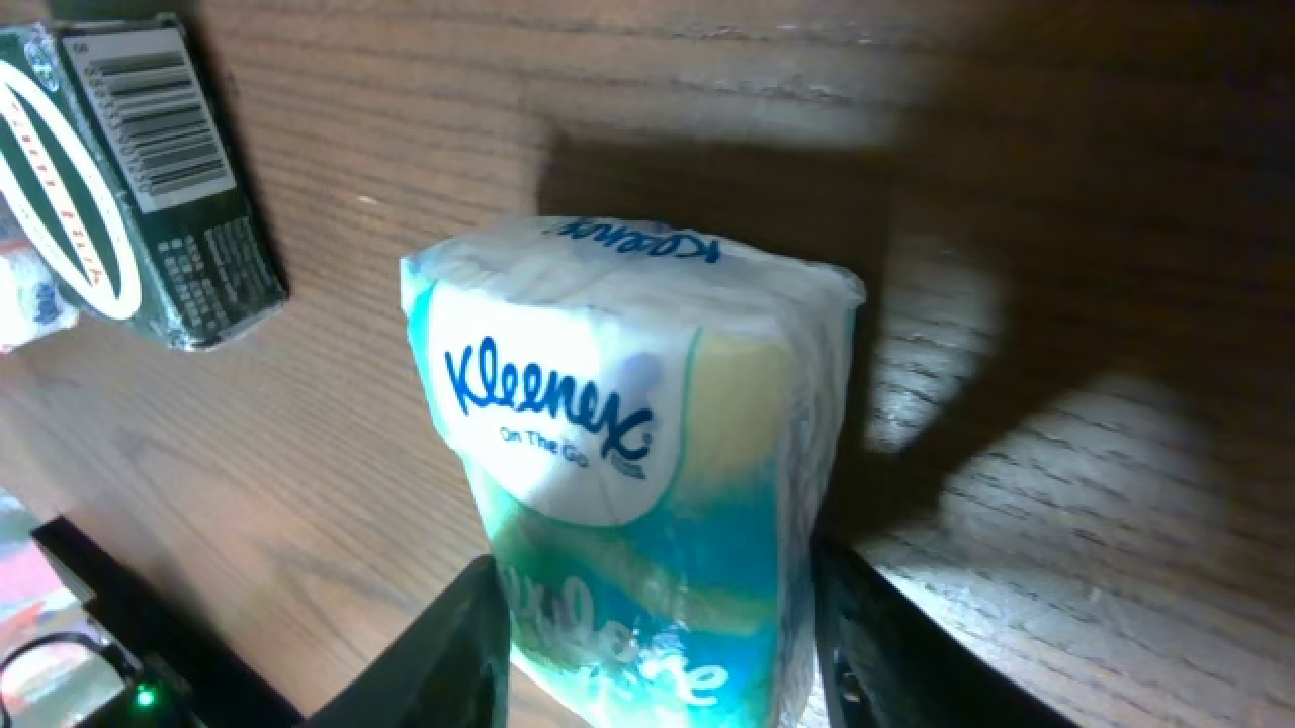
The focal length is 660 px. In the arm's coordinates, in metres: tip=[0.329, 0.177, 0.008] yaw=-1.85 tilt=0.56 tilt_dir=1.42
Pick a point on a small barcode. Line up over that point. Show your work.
Small barcode: pixel (142, 81)
Where the gripper would land: (640, 602)
Offset right in the picture ≈ -0.111 m
Offset up in the picture ≈ 0.064 m
Picture right, in the arm's axes = (cos(yaw), sin(yaw)) = (cos(-1.85), sin(-1.85)) = (-0.276, -0.961)
Picture up, in the arm's axes = (-sin(yaw), cos(yaw)) = (0.961, -0.276)
Move = offset right × picture right + offset up × picture up = -0.111 × (-0.276, -0.961) + 0.064 × (0.961, -0.276) = (0.092, 0.089) m
New position = tip + move = (0.329, 0.177) + (0.092, 0.089) = (0.421, 0.266) m
Length of the move = √(0.092² + 0.089²) = 0.128 m
Lined up already (within 0.02 m)? 0.128 ≥ 0.02, so no
